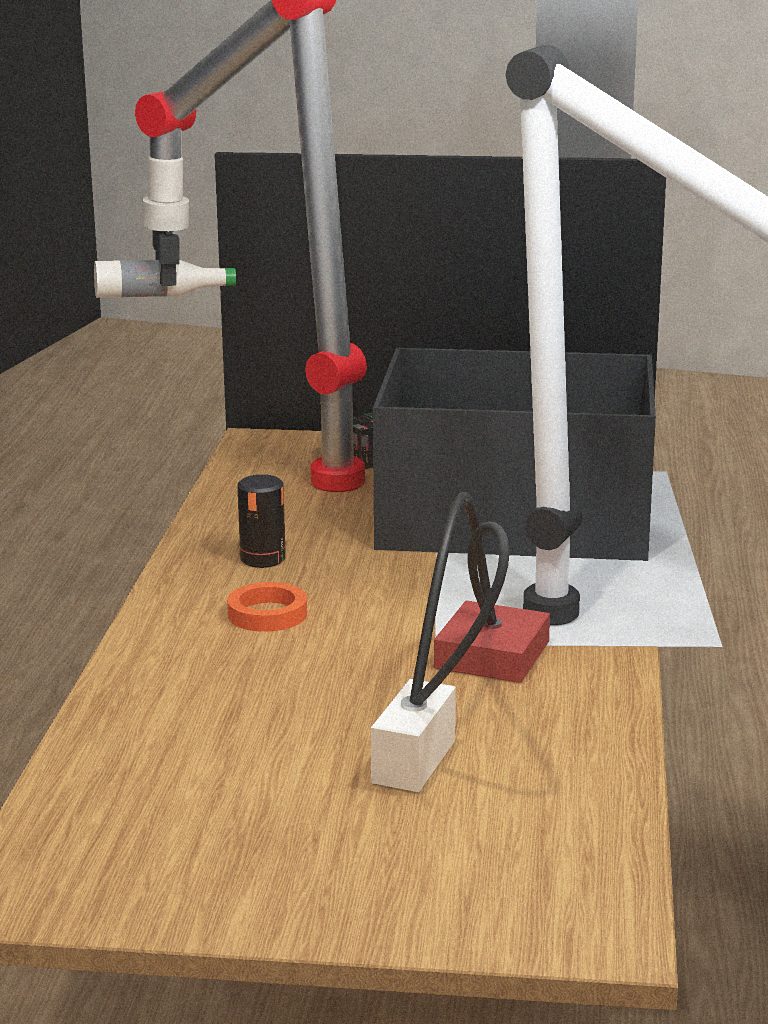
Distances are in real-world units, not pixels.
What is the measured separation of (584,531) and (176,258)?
830 mm

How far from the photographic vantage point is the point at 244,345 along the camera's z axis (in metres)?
3.133

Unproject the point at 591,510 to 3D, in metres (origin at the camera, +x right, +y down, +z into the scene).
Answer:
(0.298, -0.002, 2.579)

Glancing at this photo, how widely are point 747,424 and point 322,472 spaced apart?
9.117ft

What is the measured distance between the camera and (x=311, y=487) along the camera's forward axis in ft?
9.458

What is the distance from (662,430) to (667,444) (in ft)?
0.402

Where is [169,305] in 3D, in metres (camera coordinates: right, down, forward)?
(-0.765, -0.736, 6.396)

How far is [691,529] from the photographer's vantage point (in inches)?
181.34

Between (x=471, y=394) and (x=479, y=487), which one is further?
(x=471, y=394)

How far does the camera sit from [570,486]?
2570 millimetres

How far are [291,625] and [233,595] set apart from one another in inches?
3.86

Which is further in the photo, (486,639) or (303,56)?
(303,56)

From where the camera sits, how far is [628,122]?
2127 mm

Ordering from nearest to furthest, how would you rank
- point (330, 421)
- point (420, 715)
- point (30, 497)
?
point (420, 715) → point (330, 421) → point (30, 497)

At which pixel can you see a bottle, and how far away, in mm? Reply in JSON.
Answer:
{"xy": [149, 278], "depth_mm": 2945}

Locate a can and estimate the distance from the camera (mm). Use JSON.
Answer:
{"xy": [261, 520], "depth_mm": 2555}

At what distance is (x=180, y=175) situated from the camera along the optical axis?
2900mm

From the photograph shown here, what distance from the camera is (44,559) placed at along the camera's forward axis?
445.4 cm

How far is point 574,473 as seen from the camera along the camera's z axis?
2562 mm
